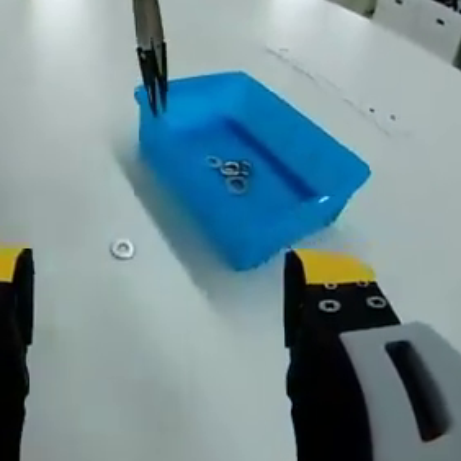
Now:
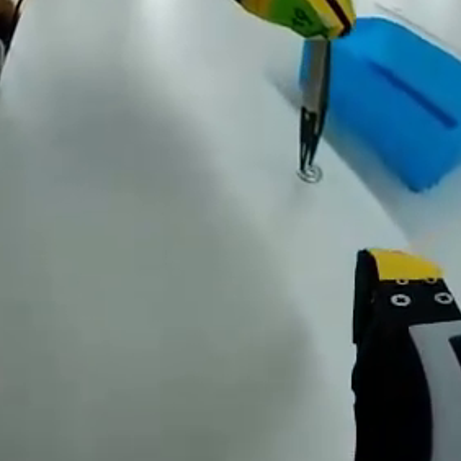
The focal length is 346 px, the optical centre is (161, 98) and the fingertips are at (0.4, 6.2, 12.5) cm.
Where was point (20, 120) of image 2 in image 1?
out of view
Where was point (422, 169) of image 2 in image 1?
[252, 246]
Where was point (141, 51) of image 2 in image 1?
[11, 86]
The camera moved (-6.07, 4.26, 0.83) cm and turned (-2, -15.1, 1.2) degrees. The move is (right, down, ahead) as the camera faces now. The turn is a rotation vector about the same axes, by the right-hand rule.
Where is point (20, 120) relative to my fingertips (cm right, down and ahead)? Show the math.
In image 1: out of view, so can't triangulate
Depth ≈ 26.1 cm
Right of the camera ≈ -11.3 cm
Down from the camera ≈ 1.7 cm
From the fingertips = (right, down, depth) - fingertips = (-11.3, 1.7, 26.1) - (0.4, 6.2, 12.5) = (-11.7, -4.5, 13.6) cm
Between the fingers? no
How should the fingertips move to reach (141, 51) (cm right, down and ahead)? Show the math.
In image 1: (11, 86)
Lens distortion: too large to triangulate
Depth ≈ 35.5 cm
Right of the camera = (x - centre x) * depth / focal length = (141 - 161) * 35.5 / 346 = -2.1 cm
Down from the camera = (y - centre y) * depth / focal length = (51 - 98) * 35.5 / 346 = -4.8 cm
From the fingertips = (right, down, depth) - fingertips = (-2.1, -4.8, 35.5) - (0.4, 6.2, 12.5) = (-2.5, -11.0, 23.0) cm
Between the fingers? no
